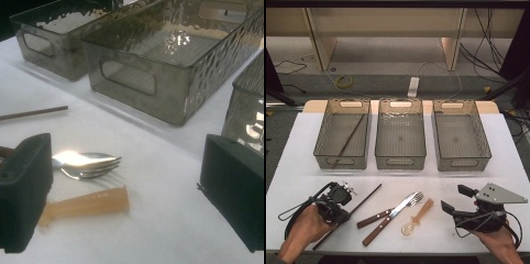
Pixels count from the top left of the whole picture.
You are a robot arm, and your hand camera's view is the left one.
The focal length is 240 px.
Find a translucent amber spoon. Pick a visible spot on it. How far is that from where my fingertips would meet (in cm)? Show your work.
Where the fingertips would meet: at (123, 150), depth: about 11.2 cm
Translucent amber spoon: at (87, 205), depth: about 20.6 cm
Forward = object depth - fingertip depth = 20.6 - 11.2 = 9.4 cm
Right of the fingertips: about -2.4 cm
Down from the fingertips: about 5.4 cm
Total distance = sqrt(forward^2 + right^2 + down^2) = sqrt(9.4^2 + (-2.4)^2 + 5.4^2) = 11.1 cm
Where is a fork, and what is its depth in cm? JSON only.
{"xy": [84, 161], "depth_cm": 25.4}
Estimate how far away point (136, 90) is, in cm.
28.7
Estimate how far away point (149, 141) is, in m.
0.268
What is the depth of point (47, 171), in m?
0.089
